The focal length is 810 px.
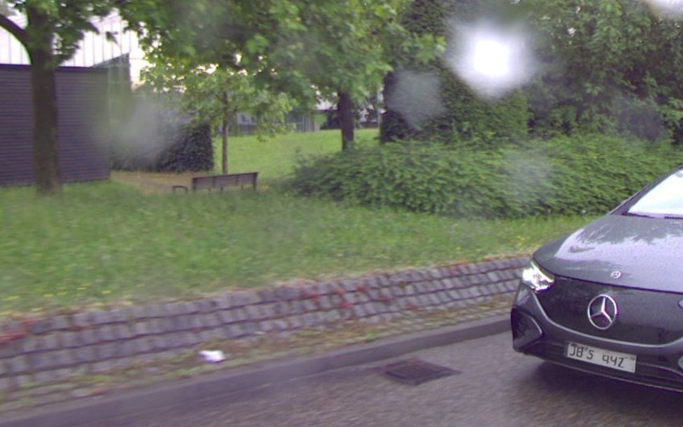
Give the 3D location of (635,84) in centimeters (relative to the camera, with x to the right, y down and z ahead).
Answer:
(483, -203, 1310)

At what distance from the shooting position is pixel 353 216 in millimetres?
8939

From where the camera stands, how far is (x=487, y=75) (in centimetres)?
1136

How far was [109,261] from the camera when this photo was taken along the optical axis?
6.05 m

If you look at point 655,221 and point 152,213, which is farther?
point 152,213

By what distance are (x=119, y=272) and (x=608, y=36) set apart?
347 inches

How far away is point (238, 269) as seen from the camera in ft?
21.2

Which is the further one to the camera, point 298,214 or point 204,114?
point 204,114

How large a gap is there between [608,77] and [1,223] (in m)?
9.95

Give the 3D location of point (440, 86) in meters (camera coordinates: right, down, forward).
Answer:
(1.41, -1.72, 11.26)

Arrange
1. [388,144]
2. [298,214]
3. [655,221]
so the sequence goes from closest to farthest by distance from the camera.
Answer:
[655,221]
[298,214]
[388,144]

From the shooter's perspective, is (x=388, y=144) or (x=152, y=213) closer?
(x=152, y=213)

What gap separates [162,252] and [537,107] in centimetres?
859

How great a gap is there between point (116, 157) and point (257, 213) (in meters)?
22.4

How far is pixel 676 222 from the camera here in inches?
215

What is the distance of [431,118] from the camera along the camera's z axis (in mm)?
11328

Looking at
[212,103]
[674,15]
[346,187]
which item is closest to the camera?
[346,187]

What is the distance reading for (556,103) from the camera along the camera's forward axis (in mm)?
13650

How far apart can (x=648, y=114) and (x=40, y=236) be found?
10885 millimetres

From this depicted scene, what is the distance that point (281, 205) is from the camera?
9.54 m

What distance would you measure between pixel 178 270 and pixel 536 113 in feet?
29.5

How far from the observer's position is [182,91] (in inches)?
1226

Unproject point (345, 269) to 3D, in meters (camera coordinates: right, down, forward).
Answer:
(0.03, 0.44, 6.86)
